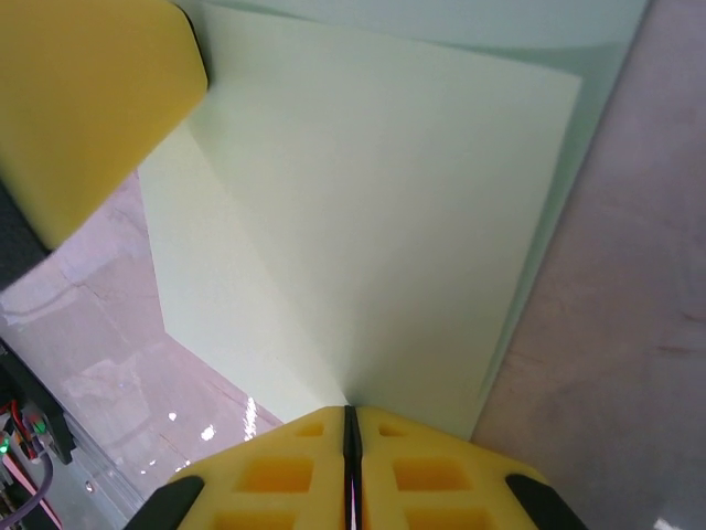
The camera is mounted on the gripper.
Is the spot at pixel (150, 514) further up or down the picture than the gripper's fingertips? The spot at pixel (150, 514) is further down in the picture.
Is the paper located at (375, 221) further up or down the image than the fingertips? The paper located at (375, 221) is further up in the image.
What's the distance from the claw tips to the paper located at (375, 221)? It measures 4.9cm.
